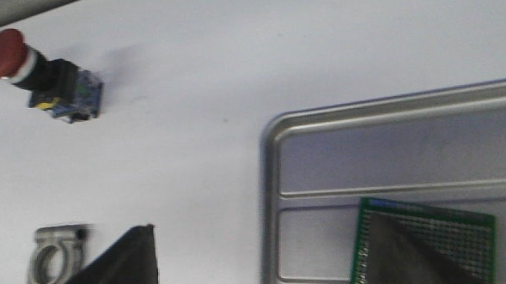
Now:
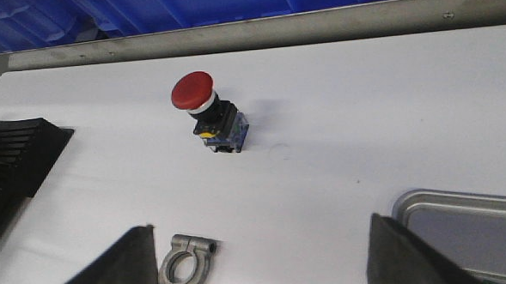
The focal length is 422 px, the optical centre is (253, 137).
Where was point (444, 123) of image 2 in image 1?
[303, 32]
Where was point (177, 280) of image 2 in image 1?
[49, 280]
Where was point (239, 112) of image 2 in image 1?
[83, 71]
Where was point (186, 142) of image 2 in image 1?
[36, 119]
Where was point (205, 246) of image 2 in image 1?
[71, 235]
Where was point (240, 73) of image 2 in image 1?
[85, 24]
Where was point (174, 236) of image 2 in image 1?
[38, 231]
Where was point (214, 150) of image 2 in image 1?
[68, 121]
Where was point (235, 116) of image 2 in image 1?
[78, 76]
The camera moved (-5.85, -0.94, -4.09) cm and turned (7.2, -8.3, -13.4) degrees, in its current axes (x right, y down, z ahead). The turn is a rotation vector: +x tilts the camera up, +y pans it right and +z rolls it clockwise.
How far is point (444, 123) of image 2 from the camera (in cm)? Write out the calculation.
Match in image 1: (303, 32)
Lens distortion: small
Without the rotation = (303, 32) rotated by (-7.2, 8.3, 13.4) degrees = (382, 106)
Disparity in x = 382 - 444 = -62 px
Pixels from centre = 382 - 253 = 129 px
Depth = (focal length * move right - pixels from centre * move ahead) / disparity = (422 * (-5.85) - 129 * (-4.09)) / (-62) = (-2468.7 - (-527.61)) / (-62) = -1941.09 / (-62) = 31.3 cm
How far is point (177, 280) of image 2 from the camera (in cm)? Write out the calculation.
Match in image 1: (49, 280)
Lens distortion: small
Without the rotation = (49, 280) rotated by (-7.2, 8.3, 13.4) degrees = (80, 286)
Disparity in x = 80 - 177 = -97 px
Pixels from centre = 80 - 253 = -173 px
Depth = (focal length * move right - pixels from centre * move ahead) / disparity = (422 * (-5.85) - (-173) * (-4.09)) / (-97) = (-2468.7 - 707.57) / (-97) = -3176.27 / (-97) = 32.7 cm
